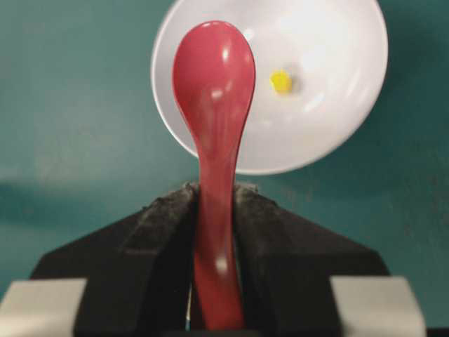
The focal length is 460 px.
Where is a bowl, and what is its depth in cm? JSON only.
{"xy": [337, 126], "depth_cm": 29.2}
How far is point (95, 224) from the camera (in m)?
0.38
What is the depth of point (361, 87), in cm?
28.7
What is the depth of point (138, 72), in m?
0.40
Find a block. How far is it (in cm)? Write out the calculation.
Pixel: (280, 82)
Endpoints: (276, 71), (287, 93)
Size in pixels = sqrt((287 - 276)^2 + (93 - 71)^2) = 25 px
True size: about 1.8 cm
Distance = focal length * true size / size in pixels = 460 * 1.8 / 25 = 33.1 cm
